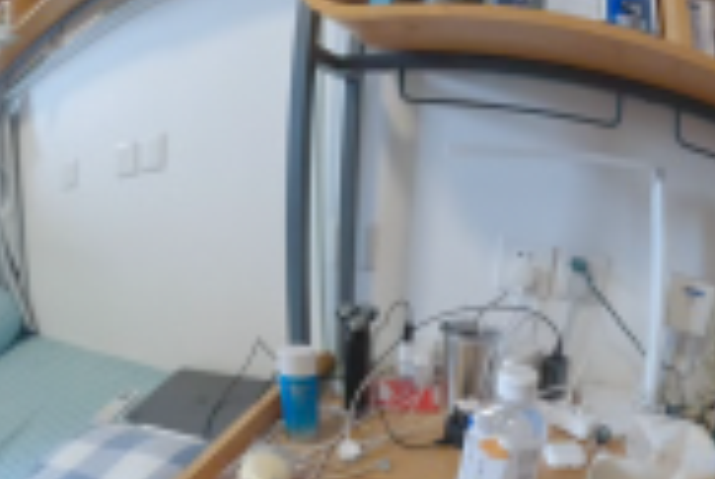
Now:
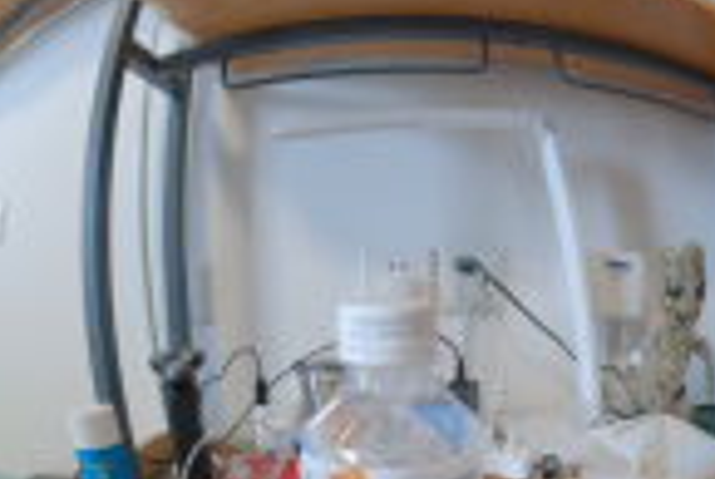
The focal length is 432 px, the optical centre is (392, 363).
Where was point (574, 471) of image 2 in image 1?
[620, 441]
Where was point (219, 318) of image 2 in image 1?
[379, 267]
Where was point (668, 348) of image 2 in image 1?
[710, 371]
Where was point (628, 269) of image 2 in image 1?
[701, 296]
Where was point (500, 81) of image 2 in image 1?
[630, 114]
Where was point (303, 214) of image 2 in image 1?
[457, 201]
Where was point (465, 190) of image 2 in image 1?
[588, 204]
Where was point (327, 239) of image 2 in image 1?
[474, 224]
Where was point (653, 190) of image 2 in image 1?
out of view
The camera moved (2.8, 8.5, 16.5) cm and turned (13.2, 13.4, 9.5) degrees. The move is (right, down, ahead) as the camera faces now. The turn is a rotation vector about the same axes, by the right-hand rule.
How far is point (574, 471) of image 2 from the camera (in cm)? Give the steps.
Same point in image 1: (620, 441)
Lens distortion: too large to triangulate
Estimated depth: about 41.0 cm
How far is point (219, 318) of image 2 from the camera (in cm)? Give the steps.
Same point in image 1: (379, 267)
Lens distortion: too large to triangulate
Estimated depth: about 53.8 cm
